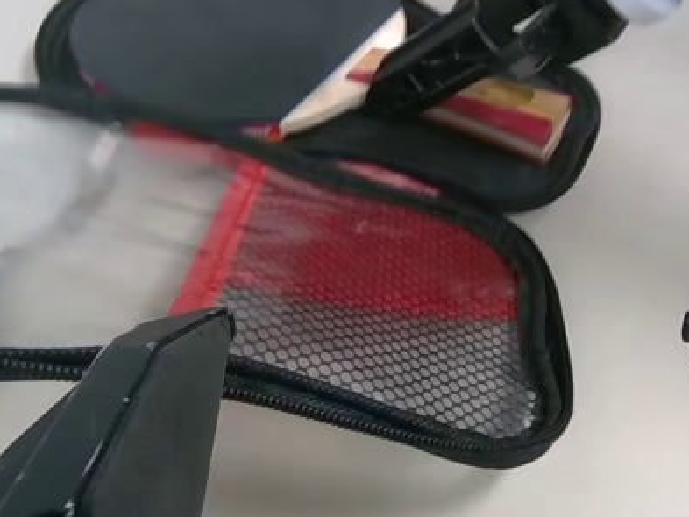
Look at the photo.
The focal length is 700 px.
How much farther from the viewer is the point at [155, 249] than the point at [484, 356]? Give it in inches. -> The offset in depth of the point at [155, 249] relative to the point at [484, 356] is 2.1 inches.
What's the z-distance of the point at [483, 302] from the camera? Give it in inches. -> The camera sees the point at [483, 302] at a depth of 9.7 inches.
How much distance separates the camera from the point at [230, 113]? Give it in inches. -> Measured from the camera, the point at [230, 113] is 13.0 inches away.
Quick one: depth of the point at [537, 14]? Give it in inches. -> The camera is separated from the point at [537, 14] by 9.8 inches.
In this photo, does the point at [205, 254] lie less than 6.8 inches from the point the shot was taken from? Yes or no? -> No.
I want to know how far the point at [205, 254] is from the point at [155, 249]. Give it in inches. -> Straight-line distance, the point at [205, 254] to the point at [155, 249]: 1.3 inches.
